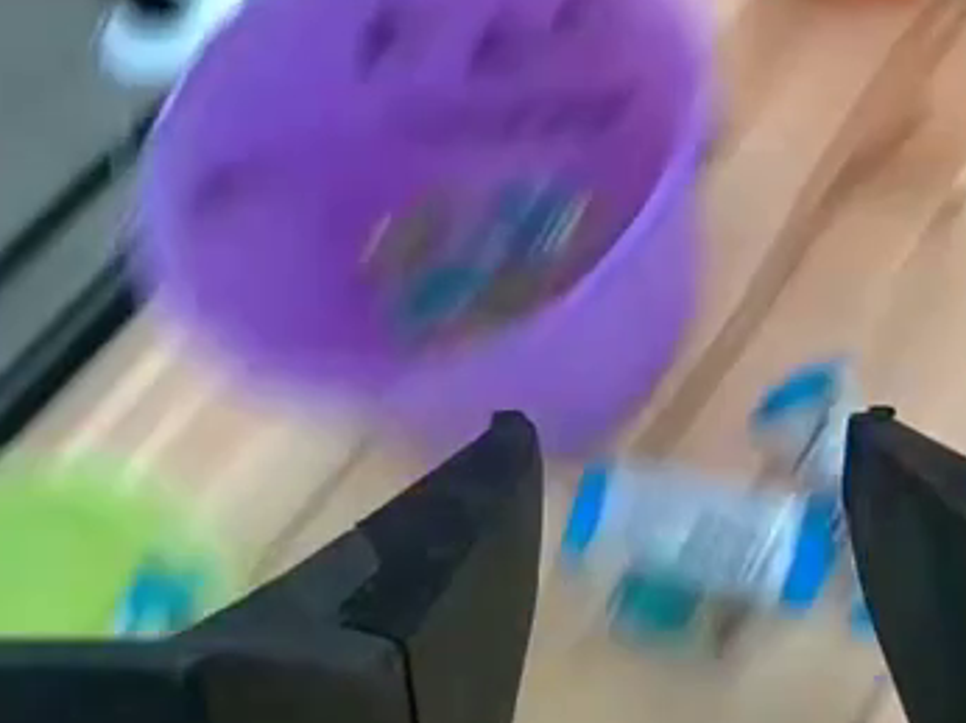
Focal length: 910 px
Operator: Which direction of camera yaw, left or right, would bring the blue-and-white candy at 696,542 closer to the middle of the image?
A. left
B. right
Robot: B. right
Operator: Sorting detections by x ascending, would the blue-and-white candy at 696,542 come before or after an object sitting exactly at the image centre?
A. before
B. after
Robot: B. after
